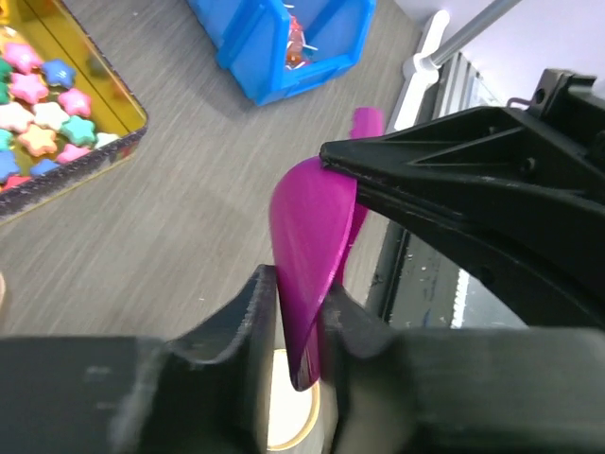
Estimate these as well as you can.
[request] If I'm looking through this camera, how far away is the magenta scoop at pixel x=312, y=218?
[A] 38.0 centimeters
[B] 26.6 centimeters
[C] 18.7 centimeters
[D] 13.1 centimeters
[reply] [D] 13.1 centimeters
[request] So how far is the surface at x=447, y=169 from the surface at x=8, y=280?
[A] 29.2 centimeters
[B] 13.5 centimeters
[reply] [A] 29.2 centimeters
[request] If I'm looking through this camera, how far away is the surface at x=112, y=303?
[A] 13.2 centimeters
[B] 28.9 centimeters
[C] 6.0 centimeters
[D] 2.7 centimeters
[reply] [B] 28.9 centimeters
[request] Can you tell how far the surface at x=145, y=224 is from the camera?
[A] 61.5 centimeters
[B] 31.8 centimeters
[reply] [B] 31.8 centimeters
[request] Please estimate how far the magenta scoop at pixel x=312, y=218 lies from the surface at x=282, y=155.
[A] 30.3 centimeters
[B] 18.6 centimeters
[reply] [A] 30.3 centimeters
